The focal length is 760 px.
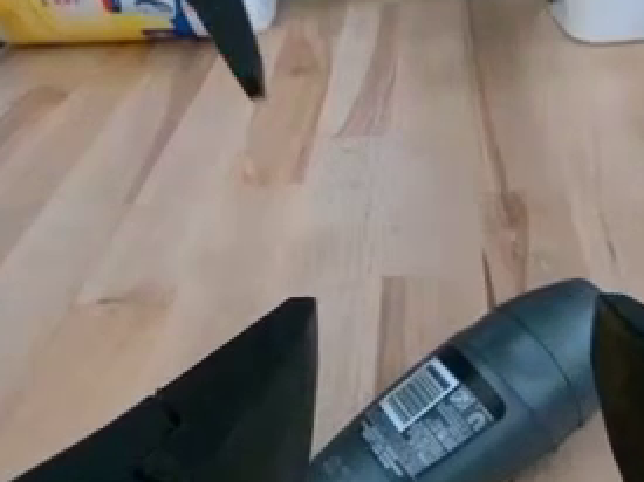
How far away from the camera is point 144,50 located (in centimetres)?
58.9

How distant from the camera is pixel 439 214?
359 mm

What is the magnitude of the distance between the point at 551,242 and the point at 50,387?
0.695 ft

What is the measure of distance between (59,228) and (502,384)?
252 mm

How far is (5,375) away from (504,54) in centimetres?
36.8

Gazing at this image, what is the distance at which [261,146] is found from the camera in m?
0.436

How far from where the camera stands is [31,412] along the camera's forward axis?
28.6 cm

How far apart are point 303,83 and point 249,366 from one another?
437 mm

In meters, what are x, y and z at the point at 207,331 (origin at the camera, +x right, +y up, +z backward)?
(-0.045, -0.035, -0.311)

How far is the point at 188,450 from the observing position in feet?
0.217

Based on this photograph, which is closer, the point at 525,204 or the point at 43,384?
the point at 43,384

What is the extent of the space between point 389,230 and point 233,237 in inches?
2.89

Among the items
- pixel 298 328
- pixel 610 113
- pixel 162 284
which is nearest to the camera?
pixel 298 328

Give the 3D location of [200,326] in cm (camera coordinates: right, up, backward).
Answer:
(-4.8, -3.4, -31.5)

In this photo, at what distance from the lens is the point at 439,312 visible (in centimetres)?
30.3

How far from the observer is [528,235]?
33.7 cm

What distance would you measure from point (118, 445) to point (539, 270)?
10.68 inches

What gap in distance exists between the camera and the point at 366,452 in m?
0.221

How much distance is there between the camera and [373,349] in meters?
0.291

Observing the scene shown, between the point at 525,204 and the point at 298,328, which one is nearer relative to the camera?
the point at 298,328

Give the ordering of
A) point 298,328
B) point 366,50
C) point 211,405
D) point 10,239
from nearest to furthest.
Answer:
point 211,405, point 298,328, point 10,239, point 366,50

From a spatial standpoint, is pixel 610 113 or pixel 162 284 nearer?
pixel 162 284

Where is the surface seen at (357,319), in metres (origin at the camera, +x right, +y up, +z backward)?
(0.015, -0.031, -0.305)
